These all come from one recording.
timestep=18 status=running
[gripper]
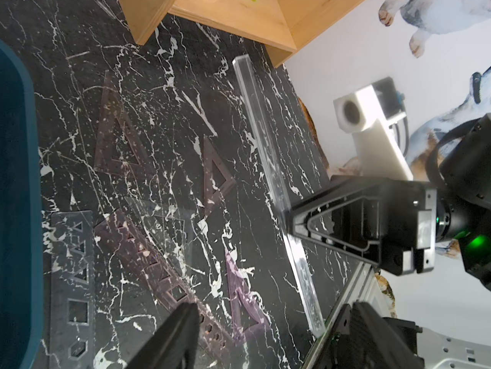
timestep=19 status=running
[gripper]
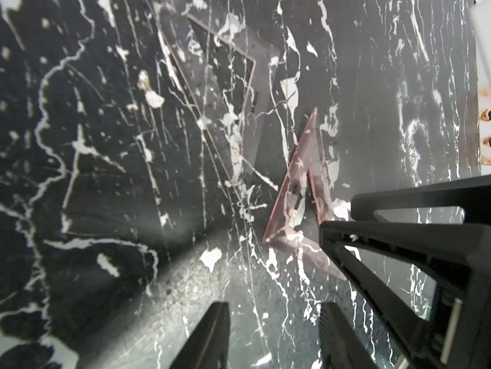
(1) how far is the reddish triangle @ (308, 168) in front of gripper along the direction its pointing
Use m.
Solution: 0.090 m from the fingertips.
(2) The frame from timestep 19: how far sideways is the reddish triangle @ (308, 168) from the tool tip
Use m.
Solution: Roughly 0.022 m right for the reddish triangle @ (308, 168).
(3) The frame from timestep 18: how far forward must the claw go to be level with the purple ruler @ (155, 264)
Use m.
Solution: 0.145 m or so.
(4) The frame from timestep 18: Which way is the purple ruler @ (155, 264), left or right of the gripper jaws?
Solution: Going by the photo, left.
